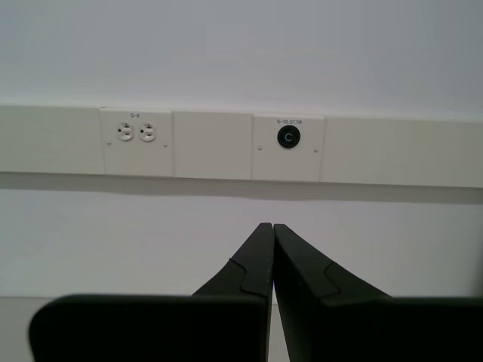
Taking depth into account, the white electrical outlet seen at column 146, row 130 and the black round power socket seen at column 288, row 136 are 231 millimetres apart.
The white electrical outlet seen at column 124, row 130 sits 472 millimetres from the camera.
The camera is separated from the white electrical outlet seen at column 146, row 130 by 473 millimetres.
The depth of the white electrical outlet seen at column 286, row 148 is 488 millimetres.
